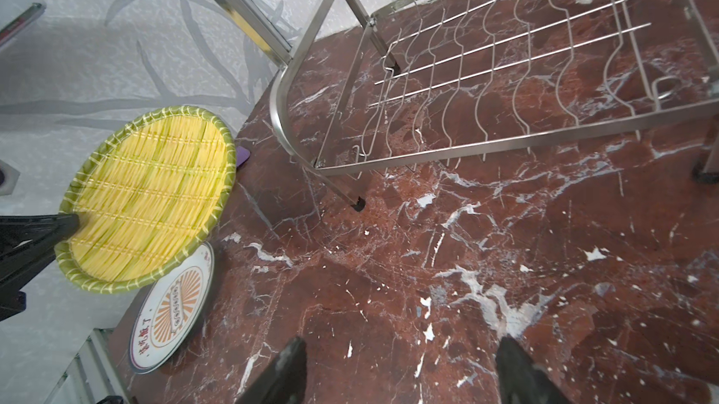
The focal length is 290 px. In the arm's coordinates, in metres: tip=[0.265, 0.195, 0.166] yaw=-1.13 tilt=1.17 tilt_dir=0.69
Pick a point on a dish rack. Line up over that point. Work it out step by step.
Dish rack: pixel (521, 61)
Spot straight below the gripper: (506, 383)
Offset right in the image ≈ 0.088 m
Offset up in the image ≈ 0.296 m
Image right, in the arm's axes = (cos(yaw), sin(yaw)) = (cos(-1.13), sin(-1.13)) = (0.427, -0.904)
Image up, in the arm's axes = (-sin(yaw), cos(yaw)) = (0.904, 0.427)
Move = offset right × image right + offset up × image up = 0.088 × (0.427, -0.904) + 0.296 × (0.904, 0.427) = (0.305, 0.047) m
Goal = tip + move = (0.265, 0.195) + (0.305, 0.047) = (0.570, 0.242) m
Distance to move = √(0.305² + 0.047²) = 0.309 m
Lined up already (within 0.02 m)? 0.309 ≥ 0.02, so no
